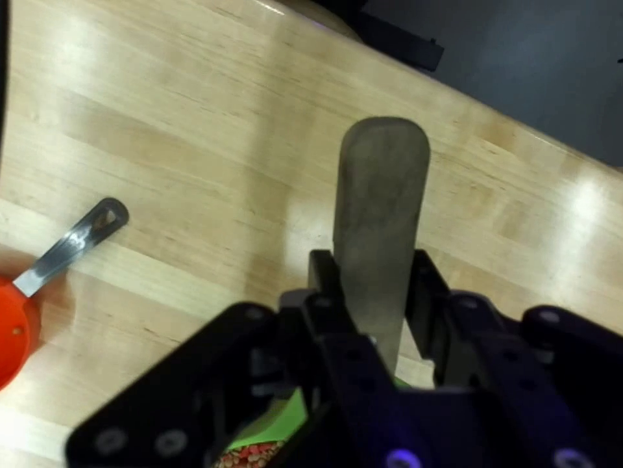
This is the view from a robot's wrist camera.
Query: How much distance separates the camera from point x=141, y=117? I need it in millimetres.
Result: 288
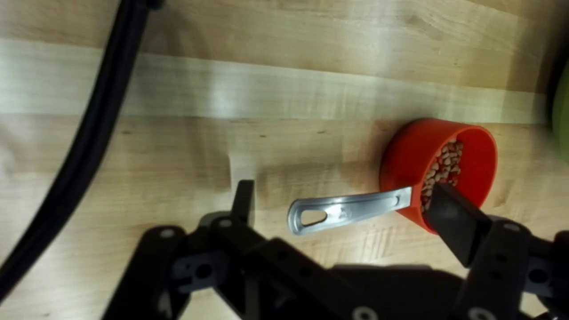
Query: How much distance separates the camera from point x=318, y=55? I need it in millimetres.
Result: 173
